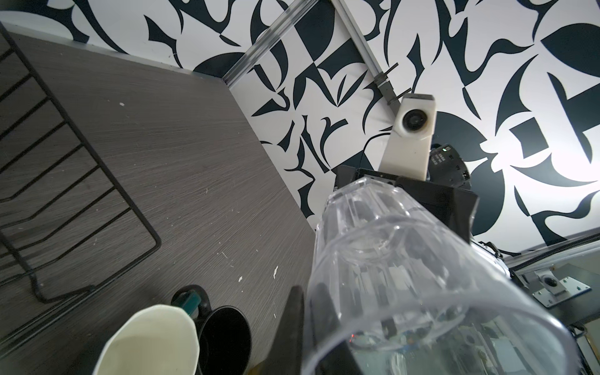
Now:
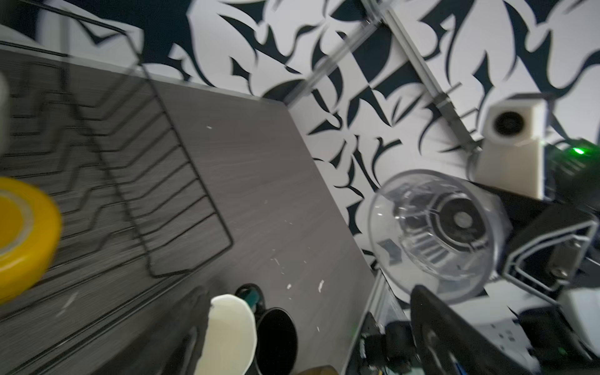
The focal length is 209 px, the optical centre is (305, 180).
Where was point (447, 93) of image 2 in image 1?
[386, 73]
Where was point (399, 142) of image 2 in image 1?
[345, 121]
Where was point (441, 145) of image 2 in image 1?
[382, 124]
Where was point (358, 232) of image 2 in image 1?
[311, 213]
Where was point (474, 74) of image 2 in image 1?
[408, 56]
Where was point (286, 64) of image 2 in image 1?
[221, 32]
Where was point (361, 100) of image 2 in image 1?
[307, 79]
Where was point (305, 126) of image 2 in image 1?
[249, 106]
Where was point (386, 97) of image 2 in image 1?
[331, 76]
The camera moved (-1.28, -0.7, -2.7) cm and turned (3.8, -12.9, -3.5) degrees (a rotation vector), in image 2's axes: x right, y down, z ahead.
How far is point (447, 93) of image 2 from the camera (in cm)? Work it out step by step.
In image 1: (386, 73)
Lens distortion: small, but non-square pixels can throw off triangulation
Depth by eye ≈ 66.1 cm
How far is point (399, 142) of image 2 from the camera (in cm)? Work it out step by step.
In image 1: (345, 121)
Lens distortion: small
Without the rotation = (345, 121) rotated by (-3.8, 12.9, 3.5) degrees = (399, 136)
Shift in y = 136 - 142 = -6 px, too small to triangulate
Depth by eye ≈ 74.2 cm
